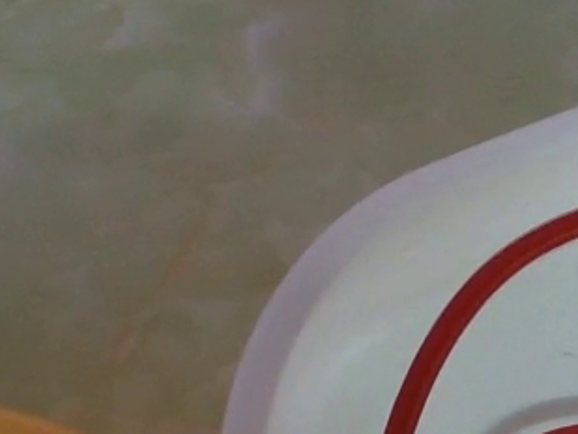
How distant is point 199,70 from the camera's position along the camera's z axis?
7.26 inches

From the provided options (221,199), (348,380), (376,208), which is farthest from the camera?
(221,199)

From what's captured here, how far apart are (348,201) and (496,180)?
0.225ft

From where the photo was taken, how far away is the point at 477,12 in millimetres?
192

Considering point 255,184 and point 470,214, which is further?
point 255,184

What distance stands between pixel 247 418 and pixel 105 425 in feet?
0.249

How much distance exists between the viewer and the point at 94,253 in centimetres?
17.2

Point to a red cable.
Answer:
[412,401]

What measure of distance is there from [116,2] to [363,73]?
2.42 inches

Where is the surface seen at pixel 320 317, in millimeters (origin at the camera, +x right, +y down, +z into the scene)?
(5, 14, 105)

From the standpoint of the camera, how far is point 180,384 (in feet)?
0.540

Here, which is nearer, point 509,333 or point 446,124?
point 509,333

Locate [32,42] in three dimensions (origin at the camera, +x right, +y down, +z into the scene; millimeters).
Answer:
(-59, -40, 185)

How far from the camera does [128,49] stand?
0.185 meters

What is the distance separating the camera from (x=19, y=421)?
0.330 feet

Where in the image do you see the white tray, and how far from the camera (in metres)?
(281,421), 0.101 metres

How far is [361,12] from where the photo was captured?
0.190 m

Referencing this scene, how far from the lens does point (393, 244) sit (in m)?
0.110

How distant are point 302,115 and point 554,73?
66mm
